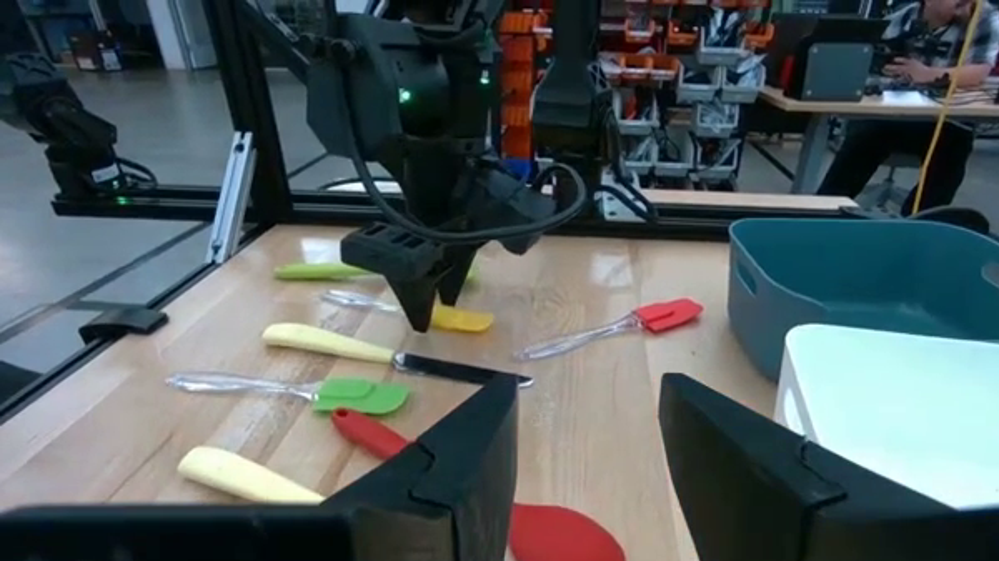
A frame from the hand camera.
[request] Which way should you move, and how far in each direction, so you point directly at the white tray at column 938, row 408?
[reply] 22.0 cm to the right and 11.0 cm down should do it.
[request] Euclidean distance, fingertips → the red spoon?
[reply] approx 19.0 cm
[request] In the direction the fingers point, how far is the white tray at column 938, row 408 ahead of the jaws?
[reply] The white tray at column 938, row 408 is 16.7 cm ahead.
